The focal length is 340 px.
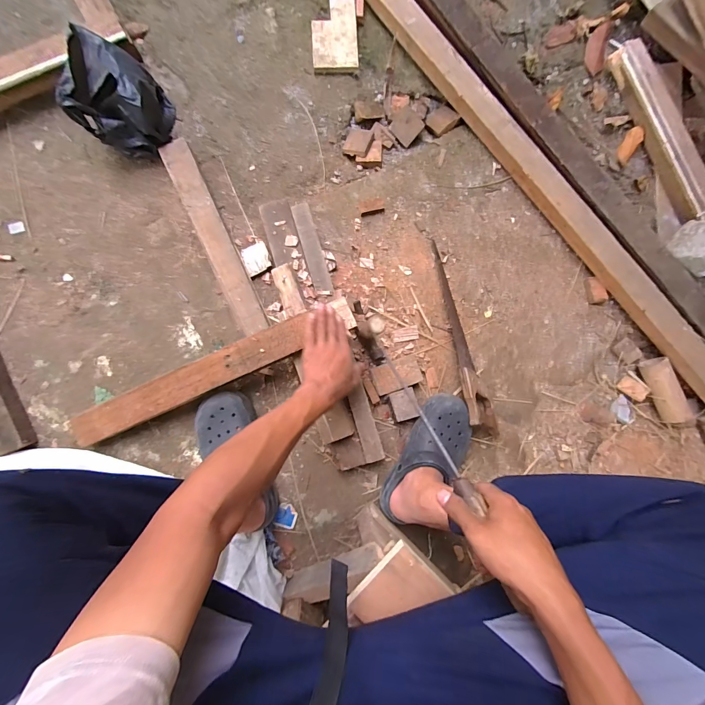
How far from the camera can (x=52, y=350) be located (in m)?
0.714

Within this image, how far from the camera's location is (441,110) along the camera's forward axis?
0.778 m

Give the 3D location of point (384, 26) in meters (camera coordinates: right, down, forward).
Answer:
(0.072, -0.735, 0.765)

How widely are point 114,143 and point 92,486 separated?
2.228 ft

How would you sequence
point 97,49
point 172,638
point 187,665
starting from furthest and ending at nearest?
point 97,49, point 187,665, point 172,638

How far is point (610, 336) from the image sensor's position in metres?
0.756

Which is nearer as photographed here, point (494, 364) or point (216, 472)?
point (216, 472)

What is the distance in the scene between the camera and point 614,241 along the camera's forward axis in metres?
0.715

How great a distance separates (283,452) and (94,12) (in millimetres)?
969

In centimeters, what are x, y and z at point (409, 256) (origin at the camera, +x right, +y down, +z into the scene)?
(12.6, -21.3, 75.0)

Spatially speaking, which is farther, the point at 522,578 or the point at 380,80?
the point at 380,80

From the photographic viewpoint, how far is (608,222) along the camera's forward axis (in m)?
0.716

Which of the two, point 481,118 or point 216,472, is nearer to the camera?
point 216,472

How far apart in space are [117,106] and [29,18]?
0.390m

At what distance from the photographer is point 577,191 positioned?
72.2 centimetres

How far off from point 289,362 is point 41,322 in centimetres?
53.4

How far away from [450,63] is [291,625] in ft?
3.326

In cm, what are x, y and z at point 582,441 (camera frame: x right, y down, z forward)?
(51.8, 20.1, 76.6)

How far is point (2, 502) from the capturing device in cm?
23.8

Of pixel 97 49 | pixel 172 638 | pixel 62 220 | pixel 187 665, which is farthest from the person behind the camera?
pixel 62 220

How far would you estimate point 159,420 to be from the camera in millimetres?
685

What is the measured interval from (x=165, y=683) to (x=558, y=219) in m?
0.902

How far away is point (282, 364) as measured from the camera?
72.2 cm
